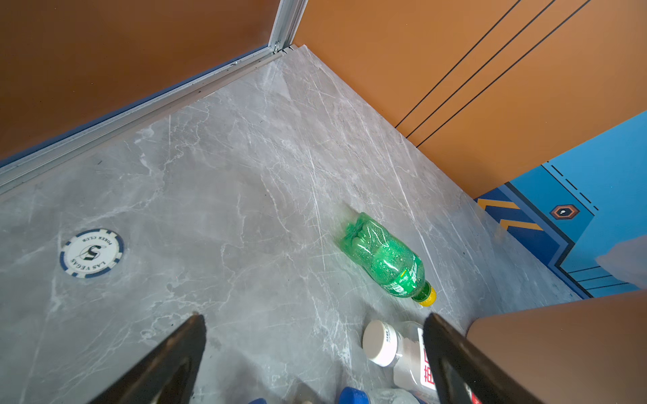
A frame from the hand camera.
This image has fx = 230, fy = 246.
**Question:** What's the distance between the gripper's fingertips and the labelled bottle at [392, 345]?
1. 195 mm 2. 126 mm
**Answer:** 1. 195 mm

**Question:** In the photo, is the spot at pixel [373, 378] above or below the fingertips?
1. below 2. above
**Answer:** 1. below

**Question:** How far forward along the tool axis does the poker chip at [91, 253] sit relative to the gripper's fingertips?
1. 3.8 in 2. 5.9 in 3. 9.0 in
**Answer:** 1. 3.8 in

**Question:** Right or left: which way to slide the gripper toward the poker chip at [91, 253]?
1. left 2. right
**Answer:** 1. left

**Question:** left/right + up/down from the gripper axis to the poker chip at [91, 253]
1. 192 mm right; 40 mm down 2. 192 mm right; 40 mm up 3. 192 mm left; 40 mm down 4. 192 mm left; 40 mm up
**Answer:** 3. 192 mm left; 40 mm down

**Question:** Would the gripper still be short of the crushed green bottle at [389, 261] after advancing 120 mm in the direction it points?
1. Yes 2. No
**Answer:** 1. Yes

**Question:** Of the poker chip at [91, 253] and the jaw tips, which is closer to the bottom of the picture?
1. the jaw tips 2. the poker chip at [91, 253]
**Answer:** 1. the jaw tips

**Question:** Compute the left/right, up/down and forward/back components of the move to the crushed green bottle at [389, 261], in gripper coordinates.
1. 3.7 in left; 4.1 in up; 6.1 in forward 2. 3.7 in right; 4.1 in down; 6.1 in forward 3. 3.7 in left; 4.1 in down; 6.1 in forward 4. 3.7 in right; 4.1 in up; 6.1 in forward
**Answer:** 2. 3.7 in right; 4.1 in down; 6.1 in forward

